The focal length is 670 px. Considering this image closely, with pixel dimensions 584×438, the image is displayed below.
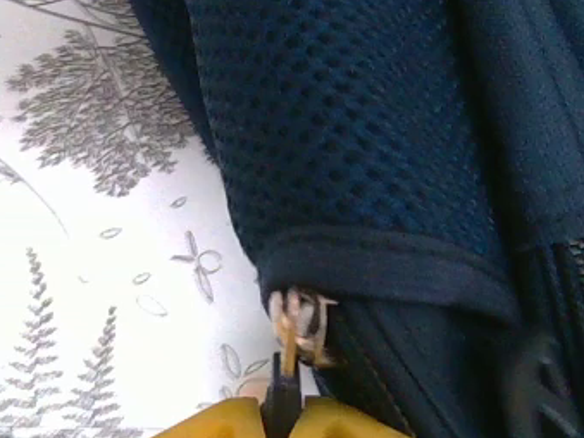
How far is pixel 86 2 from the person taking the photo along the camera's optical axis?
19.1cm

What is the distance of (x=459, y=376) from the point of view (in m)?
0.093

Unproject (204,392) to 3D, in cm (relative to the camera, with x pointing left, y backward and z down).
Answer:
(2.5, -19.4, 4.9)

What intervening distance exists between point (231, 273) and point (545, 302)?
0.359 ft

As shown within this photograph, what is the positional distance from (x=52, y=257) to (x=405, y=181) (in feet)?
0.403

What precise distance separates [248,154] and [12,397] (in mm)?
122

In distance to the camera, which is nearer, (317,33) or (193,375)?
(317,33)

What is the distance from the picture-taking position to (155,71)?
7.69 inches

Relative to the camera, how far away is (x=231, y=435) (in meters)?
0.082

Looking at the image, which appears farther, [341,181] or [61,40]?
[61,40]

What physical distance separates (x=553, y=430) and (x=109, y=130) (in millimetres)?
141

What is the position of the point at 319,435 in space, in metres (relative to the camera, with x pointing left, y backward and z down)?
(-0.003, -0.082, 0.026)

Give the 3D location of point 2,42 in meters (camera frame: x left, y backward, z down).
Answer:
(0.082, -0.183, -0.050)

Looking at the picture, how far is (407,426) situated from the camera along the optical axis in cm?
8.9

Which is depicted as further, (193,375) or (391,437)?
(193,375)

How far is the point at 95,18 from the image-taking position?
19.1cm

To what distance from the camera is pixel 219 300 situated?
0.646 ft

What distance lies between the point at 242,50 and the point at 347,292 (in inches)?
1.51

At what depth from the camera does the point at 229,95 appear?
99 mm

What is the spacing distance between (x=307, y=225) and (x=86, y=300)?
4.48 inches

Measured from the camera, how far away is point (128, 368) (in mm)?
188
